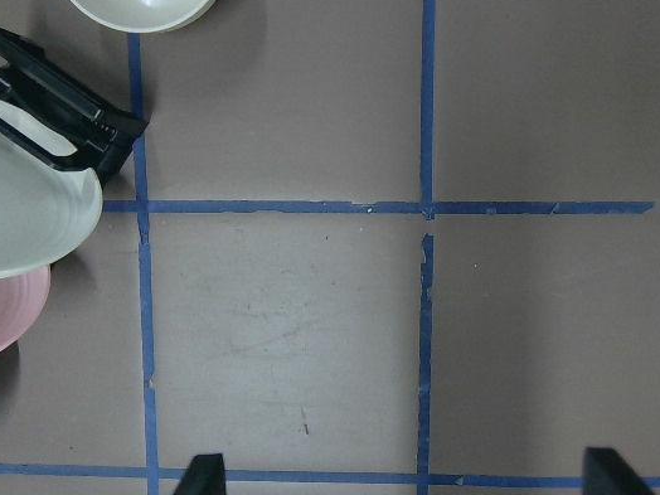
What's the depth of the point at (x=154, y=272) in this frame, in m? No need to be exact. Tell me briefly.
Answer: The point at (x=154, y=272) appears at a camera distance of 0.51 metres.
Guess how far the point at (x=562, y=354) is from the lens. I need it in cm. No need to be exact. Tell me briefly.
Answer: Relative to the camera, the point at (x=562, y=354) sits at a depth of 49 centimetres.
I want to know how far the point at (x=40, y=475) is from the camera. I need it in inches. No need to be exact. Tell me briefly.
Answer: The z-distance from the camera to the point at (x=40, y=475) is 21 inches.
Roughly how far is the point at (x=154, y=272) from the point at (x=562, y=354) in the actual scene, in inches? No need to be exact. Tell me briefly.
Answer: The distance from the point at (x=154, y=272) to the point at (x=562, y=354) is 14 inches.
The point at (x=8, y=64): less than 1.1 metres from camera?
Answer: Yes.
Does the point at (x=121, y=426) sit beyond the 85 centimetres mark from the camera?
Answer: No.
